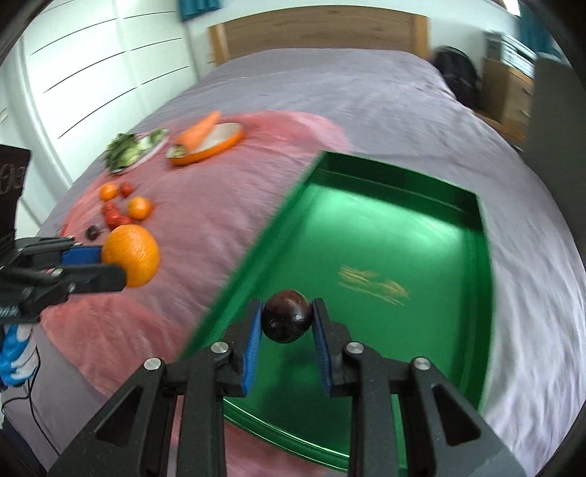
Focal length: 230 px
Operator: Suppose a cable pulls the dark plum and the carrot toward the lens at the same speed. Does the dark plum arrive first?
Robot: Yes.
Operator: If the green tray near (421, 235) were shoved to the right across the picture, would it head toward the middle or the edge?
Robot: The edge.
Operator: Trimming the image upward from its lower edge, which of the dark plum or the carrot is the first to be trimmed off?
Robot: The dark plum.
Operator: Sliding the green tray near (421, 235) straight sideways out of the frame, which way is the shorter trip, left or right?
Robot: Right.
